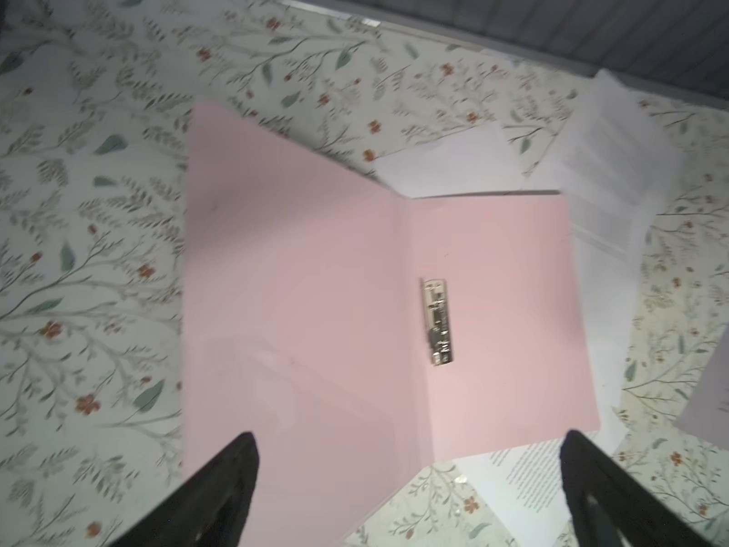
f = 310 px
(1) Would the silver metal clip need a longer hook than the pale pink folder to pull it in to the camera?
A) no B) yes
Solution: B
(2) In a horizontally mirrored copy of this shot, the pale pink folder sits on which side of the silver metal clip, right or left?
A) left B) right
Solution: B
(3) A tight bounding box around the silver metal clip must grow to also include the pale pink folder. Which side edge has to be pushed outward, the right or left one?
A) right B) left
Solution: B
